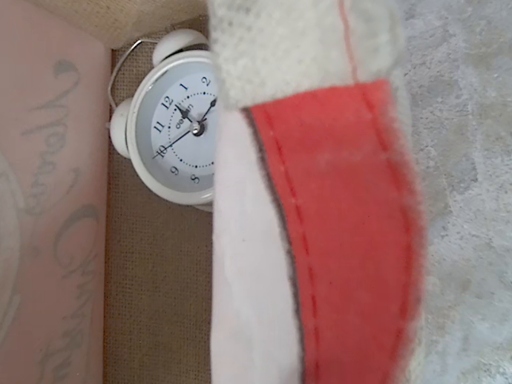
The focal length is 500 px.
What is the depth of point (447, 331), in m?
0.286
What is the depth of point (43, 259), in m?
0.266
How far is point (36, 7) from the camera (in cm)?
25.8
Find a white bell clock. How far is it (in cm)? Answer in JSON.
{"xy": [165, 121], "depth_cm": 27.8}
